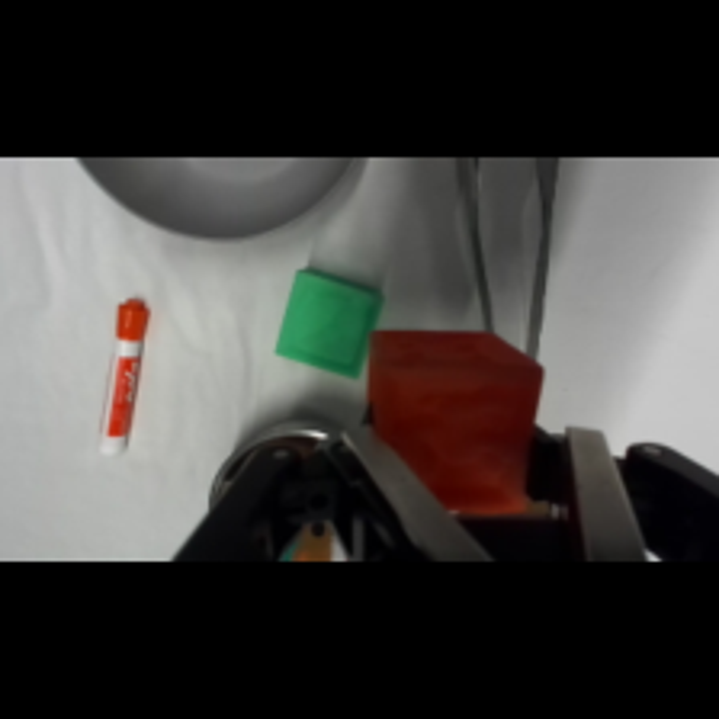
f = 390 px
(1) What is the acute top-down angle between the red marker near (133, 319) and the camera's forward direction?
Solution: approximately 12°
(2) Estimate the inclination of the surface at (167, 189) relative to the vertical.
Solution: approximately 27°
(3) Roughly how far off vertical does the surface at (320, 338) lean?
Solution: approximately 89°
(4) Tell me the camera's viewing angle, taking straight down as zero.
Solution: approximately 13°
